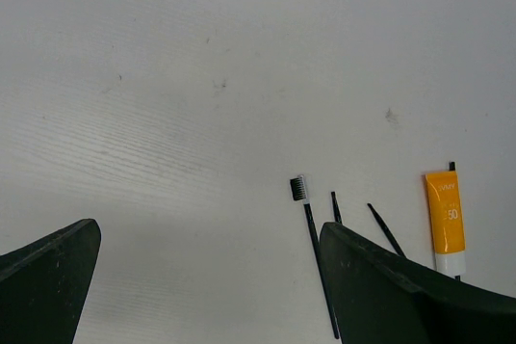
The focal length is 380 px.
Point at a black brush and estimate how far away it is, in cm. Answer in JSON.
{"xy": [298, 183], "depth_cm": 37.5}
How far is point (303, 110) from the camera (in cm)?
37.9
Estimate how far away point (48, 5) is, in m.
0.313
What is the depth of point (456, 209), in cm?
41.3
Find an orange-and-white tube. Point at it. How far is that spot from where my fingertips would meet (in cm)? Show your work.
Where the fingertips would meet: at (209, 228), depth ≈ 14.9 cm
Orange-and-white tube: at (442, 184), depth ≈ 41.2 cm
Ahead = object depth - fingertip depth = 41.2 - 14.9 = 26.3 cm
Right of the fingertips ≈ 24.7 cm
Down from the fingertips ≈ -1.8 cm
Straight-line distance = √(ahead² + right² + down²) = √(26.3² + 24.7² + (-1.8)²) = 36.1 cm
